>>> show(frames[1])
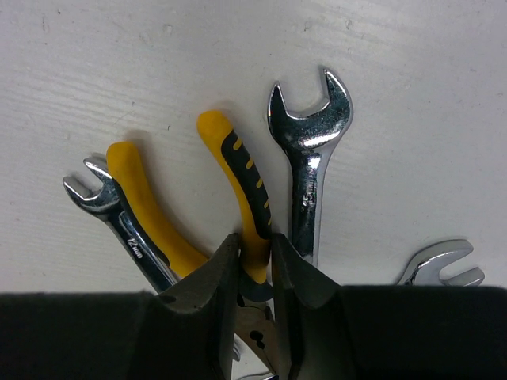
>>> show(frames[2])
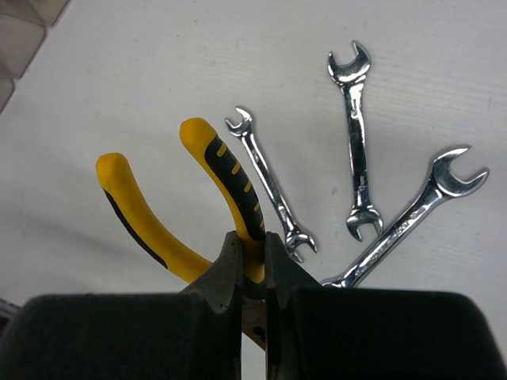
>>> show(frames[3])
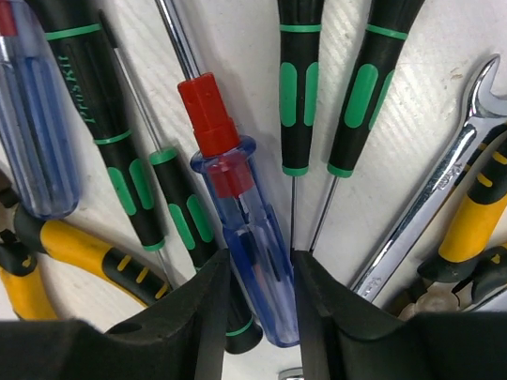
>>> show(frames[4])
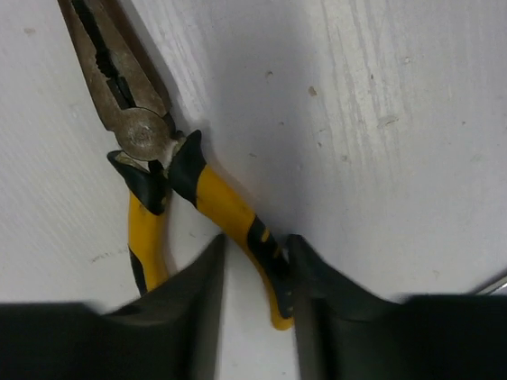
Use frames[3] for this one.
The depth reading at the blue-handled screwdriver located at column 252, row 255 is 5.5 inches.
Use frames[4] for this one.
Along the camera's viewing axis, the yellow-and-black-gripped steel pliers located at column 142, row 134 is 4.5 inches out.
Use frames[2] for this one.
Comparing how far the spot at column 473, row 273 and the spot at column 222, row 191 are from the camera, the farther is the spot at column 473, row 273.
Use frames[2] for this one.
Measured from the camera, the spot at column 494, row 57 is 8.3 inches away.
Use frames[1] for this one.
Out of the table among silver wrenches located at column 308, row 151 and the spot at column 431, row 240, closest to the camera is the table among silver wrenches located at column 308, row 151.
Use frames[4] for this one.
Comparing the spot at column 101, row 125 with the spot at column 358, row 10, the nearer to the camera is the spot at column 358, row 10.
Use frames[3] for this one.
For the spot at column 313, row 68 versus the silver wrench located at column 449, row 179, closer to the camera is the spot at column 313, row 68.
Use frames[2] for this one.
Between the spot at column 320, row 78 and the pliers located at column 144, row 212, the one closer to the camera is the pliers located at column 144, row 212.
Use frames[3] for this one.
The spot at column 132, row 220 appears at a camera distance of 5.7 inches.
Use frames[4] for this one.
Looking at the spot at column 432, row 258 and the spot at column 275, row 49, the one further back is the spot at column 432, row 258.
